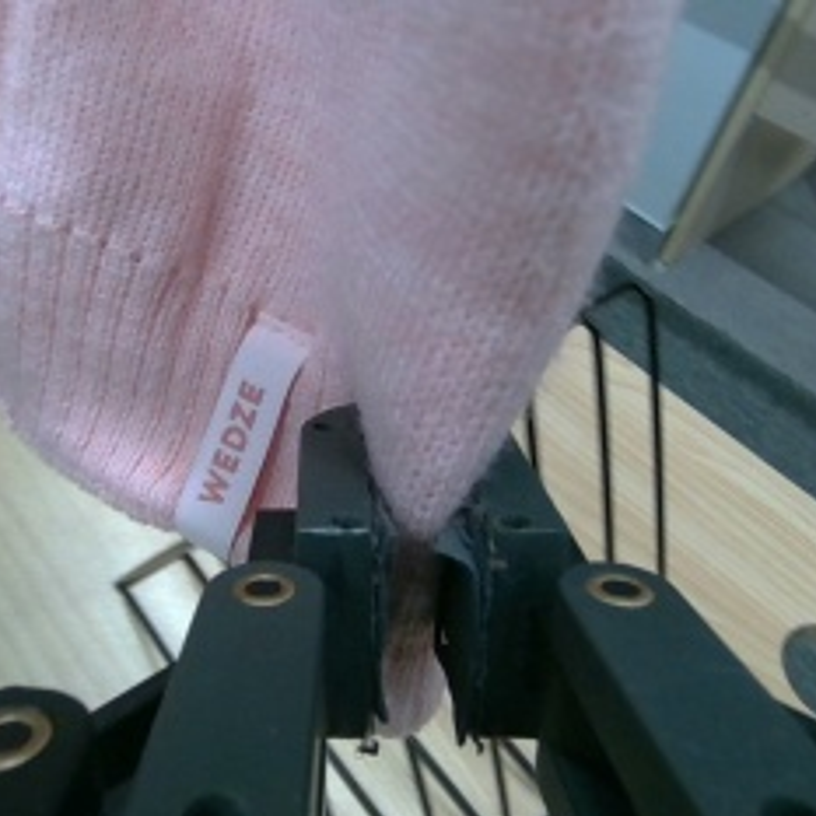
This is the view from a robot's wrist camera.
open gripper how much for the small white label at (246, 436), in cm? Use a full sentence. The small white label at (246, 436) has a width of 1.2cm.
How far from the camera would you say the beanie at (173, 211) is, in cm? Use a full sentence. The distance from the camera to the beanie at (173, 211) is 12.4cm.
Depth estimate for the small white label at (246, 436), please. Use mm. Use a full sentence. The distance between the lens and the small white label at (246, 436) is 131mm.
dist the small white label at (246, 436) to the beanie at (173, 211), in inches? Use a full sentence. As the crow flies, the small white label at (246, 436) to the beanie at (173, 211) is 1.5in.
